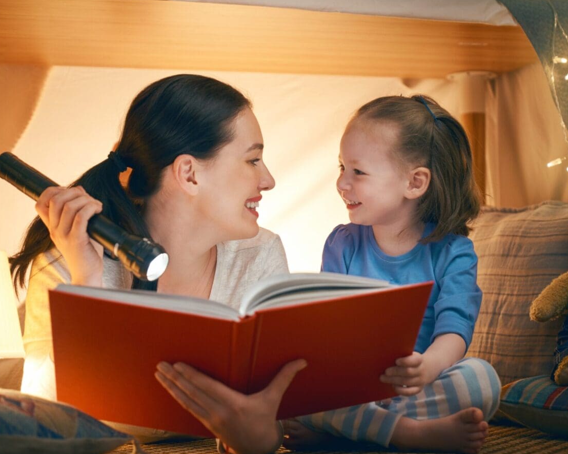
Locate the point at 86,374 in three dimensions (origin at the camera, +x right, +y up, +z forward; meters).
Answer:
(-0.23, -0.17, 0.89)

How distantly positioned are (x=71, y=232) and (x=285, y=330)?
0.38m

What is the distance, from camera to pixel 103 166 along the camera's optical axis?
4.31 feet

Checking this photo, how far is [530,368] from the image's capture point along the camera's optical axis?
147cm

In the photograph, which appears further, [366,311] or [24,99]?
[24,99]

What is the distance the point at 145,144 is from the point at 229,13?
1.31ft

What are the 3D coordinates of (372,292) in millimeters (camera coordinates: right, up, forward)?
(94, -70, 826)

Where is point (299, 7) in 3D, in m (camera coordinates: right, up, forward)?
(0.03, 0.43, 1.52)

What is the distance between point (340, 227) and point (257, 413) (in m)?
0.72

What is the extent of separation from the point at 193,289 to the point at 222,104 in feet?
1.07

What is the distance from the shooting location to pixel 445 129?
1.48m

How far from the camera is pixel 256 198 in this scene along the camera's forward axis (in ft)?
4.29

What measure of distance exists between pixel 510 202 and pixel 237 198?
105 cm

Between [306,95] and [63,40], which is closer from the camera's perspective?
[63,40]

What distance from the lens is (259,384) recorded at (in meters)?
0.89

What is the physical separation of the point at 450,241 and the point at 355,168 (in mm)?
214

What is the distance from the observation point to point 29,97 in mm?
1899

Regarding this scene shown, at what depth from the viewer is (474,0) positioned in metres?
1.61

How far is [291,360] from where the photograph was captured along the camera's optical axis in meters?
0.88

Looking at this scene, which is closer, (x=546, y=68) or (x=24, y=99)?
(x=546, y=68)

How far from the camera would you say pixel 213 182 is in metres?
1.29

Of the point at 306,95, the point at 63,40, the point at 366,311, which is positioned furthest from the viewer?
the point at 306,95

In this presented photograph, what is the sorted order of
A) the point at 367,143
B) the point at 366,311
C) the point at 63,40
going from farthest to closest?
the point at 63,40 → the point at 367,143 → the point at 366,311
